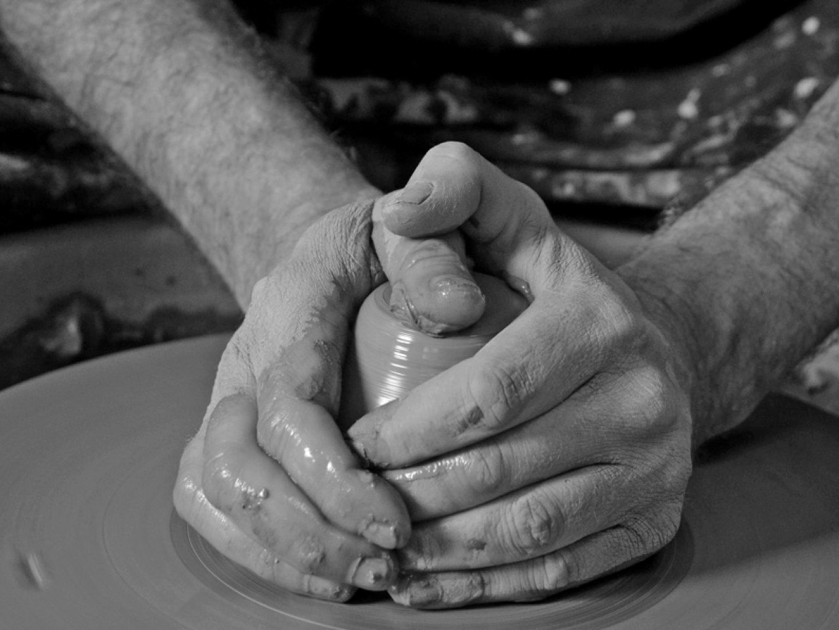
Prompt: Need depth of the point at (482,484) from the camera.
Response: 48.3 cm

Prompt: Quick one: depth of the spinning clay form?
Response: 51.0 cm

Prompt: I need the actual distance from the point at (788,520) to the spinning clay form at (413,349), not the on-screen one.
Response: 16.7 cm

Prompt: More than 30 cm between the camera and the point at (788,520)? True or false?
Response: true

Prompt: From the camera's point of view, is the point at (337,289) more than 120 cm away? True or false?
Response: false

